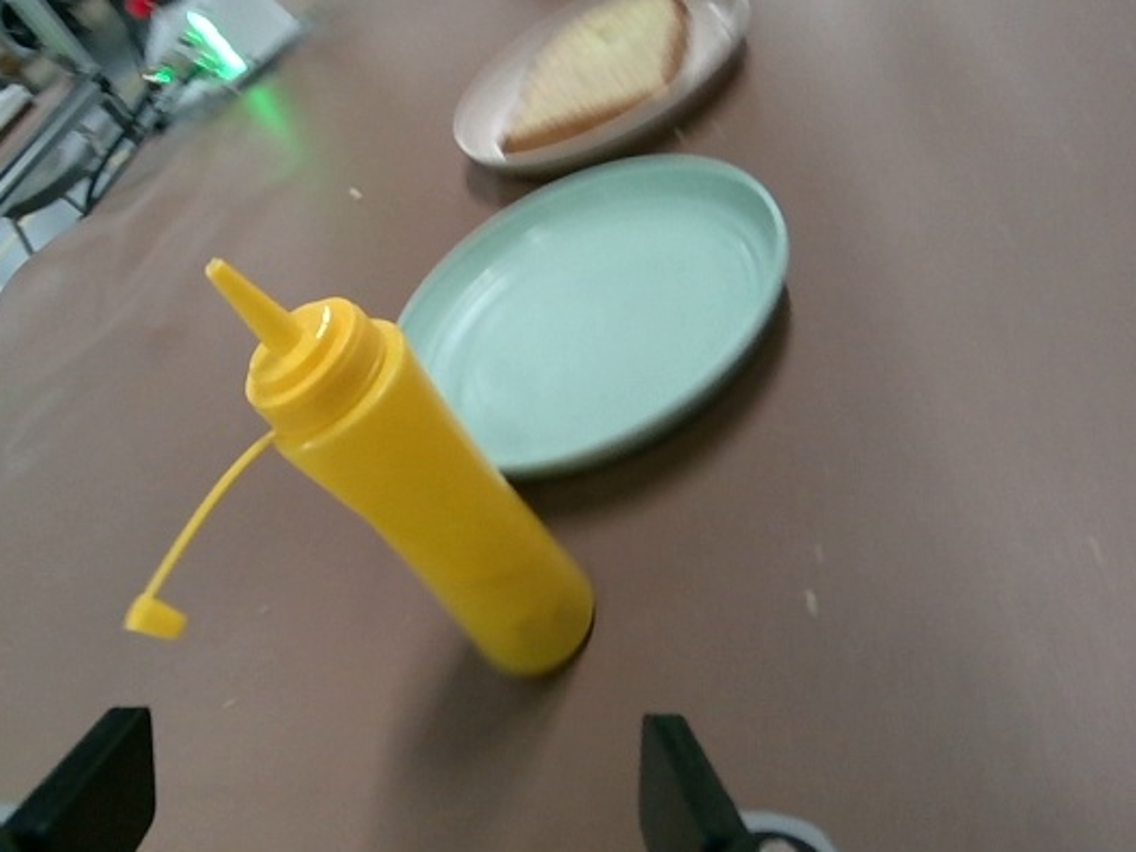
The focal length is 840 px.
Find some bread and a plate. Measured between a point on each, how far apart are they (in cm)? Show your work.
Bread: at (597, 69), depth ~ 53.7 cm
Plate: at (713, 5), depth ~ 53.3 cm
Offset across the image ~ 8.5 cm
Depth offset = 53.7 - 53.3 = 0.4 cm
Distance = sqrt(offset across the image**2 + depth offset**2) = sqrt(8.5**2 + 0.4**2) = 8.5 cm
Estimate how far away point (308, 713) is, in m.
0.34
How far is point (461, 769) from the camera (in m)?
0.28
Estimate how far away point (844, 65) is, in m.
0.45
